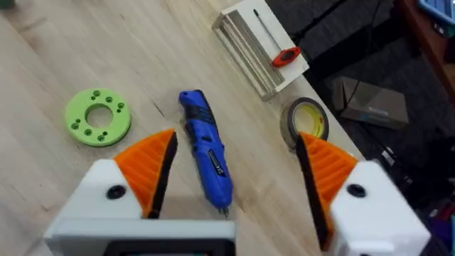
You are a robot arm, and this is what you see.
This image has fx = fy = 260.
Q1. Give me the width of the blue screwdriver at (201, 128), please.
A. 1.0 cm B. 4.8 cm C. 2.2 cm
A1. B

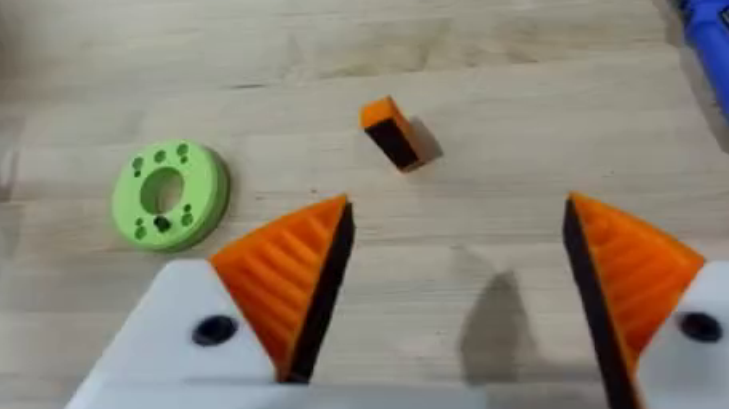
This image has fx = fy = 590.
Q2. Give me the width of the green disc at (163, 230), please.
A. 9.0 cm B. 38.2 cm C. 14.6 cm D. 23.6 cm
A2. A

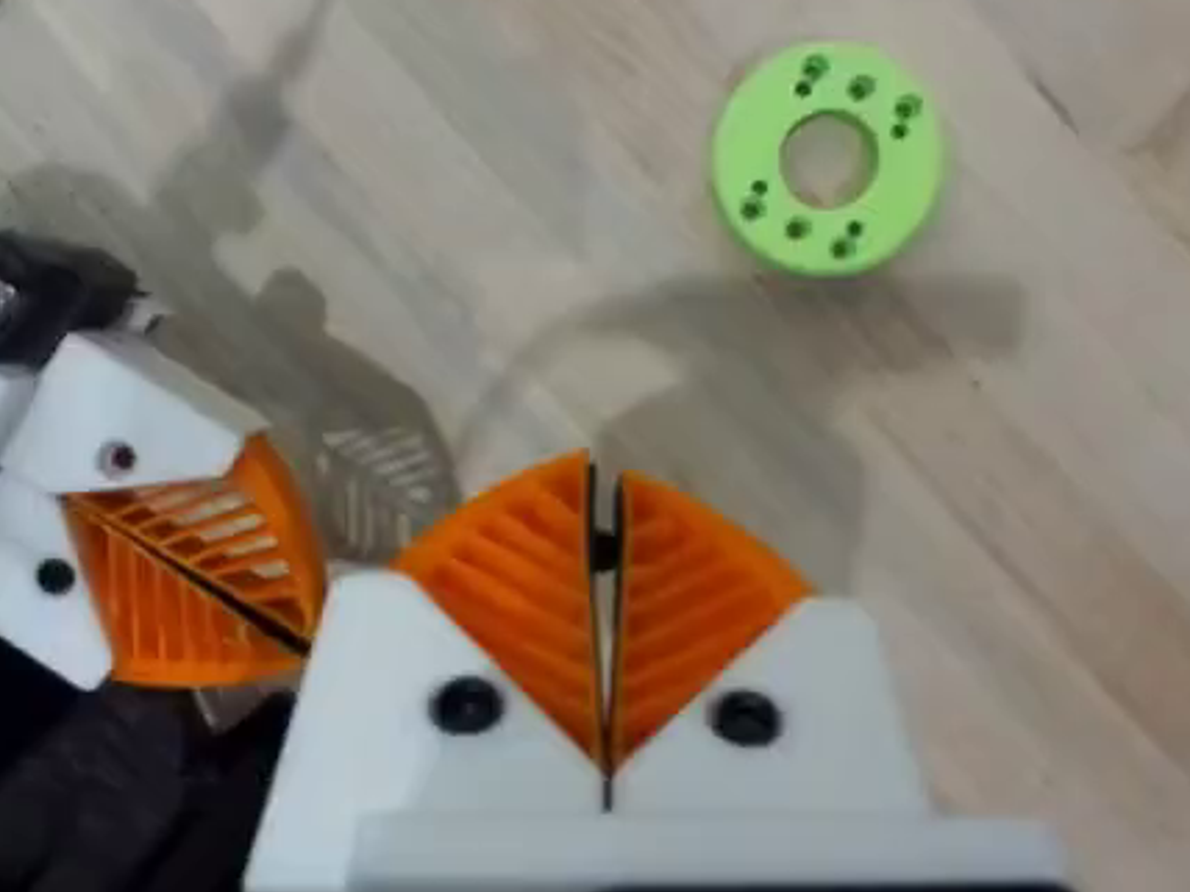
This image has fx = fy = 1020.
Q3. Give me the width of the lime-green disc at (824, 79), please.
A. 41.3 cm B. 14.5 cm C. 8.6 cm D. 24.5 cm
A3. C

